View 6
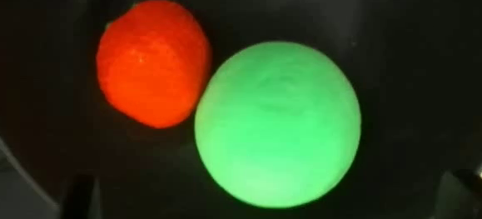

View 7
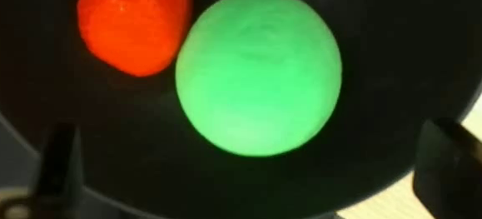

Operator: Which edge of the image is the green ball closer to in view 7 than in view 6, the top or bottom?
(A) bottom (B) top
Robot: (B)
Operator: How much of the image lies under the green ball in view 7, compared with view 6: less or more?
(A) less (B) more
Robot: (B)
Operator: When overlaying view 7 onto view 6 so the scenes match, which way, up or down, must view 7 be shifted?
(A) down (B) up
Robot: (A)
